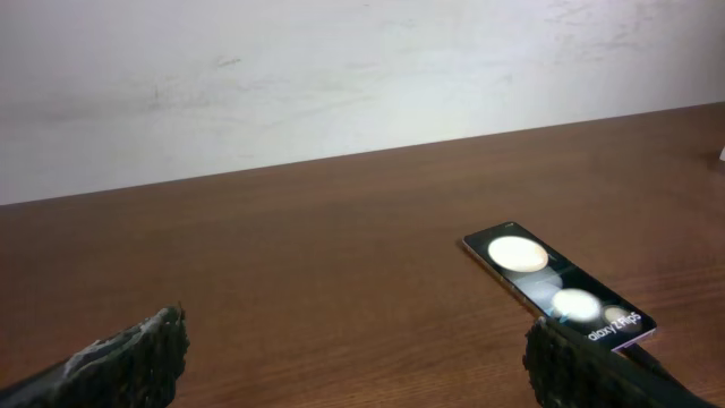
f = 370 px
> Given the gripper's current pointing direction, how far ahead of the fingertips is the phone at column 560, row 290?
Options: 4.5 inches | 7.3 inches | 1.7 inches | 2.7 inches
7.3 inches
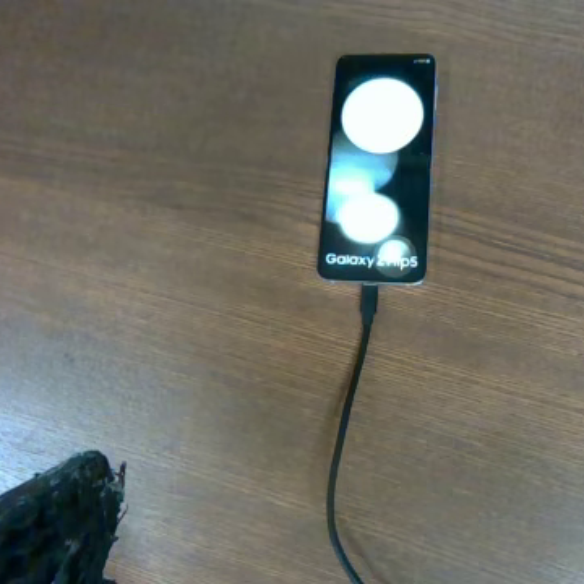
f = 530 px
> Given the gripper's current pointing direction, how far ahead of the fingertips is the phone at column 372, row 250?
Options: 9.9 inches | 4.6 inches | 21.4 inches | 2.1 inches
9.9 inches
